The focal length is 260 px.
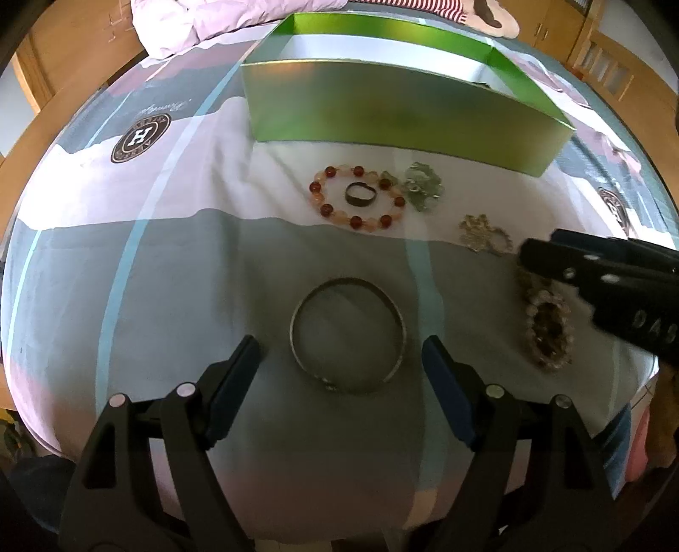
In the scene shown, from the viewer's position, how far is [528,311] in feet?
0.447

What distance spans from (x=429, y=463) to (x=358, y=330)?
85 millimetres

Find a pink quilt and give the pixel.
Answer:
(221, 16)

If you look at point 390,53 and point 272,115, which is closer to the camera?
point 272,115

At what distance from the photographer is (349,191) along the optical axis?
16.7cm

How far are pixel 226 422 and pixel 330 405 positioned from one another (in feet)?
0.208

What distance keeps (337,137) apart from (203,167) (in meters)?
0.108

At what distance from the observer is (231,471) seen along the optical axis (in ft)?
0.318

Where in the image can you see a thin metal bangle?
(296, 322)

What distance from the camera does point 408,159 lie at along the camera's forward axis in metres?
0.186

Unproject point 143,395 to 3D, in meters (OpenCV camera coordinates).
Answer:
(-0.115, 0.074, 0.107)

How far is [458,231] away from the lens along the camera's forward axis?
16.1 centimetres

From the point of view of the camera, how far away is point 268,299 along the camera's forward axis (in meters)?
0.136

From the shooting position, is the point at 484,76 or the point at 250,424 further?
the point at 484,76

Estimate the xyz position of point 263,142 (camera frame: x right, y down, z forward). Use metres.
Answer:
(-0.061, -0.102, 0.185)

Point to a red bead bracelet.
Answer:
(326,208)

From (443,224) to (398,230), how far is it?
33 mm

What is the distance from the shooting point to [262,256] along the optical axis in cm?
14.6

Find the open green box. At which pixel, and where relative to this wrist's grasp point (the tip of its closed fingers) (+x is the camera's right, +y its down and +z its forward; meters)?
(403,123), offset (0.048, -0.143, 0.037)

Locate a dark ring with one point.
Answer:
(352, 199)

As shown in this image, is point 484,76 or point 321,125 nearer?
point 321,125

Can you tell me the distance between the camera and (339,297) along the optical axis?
0.456 feet
